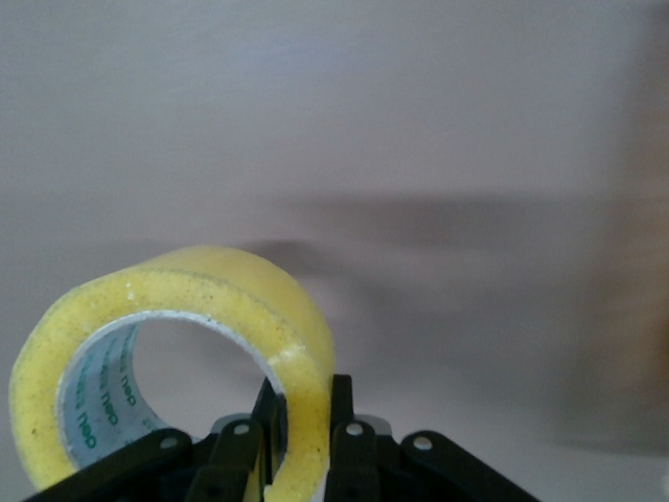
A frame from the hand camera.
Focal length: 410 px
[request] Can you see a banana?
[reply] no
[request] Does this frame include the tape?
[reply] yes
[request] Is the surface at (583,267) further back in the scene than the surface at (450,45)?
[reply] yes
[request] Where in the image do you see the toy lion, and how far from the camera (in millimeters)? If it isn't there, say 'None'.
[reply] None
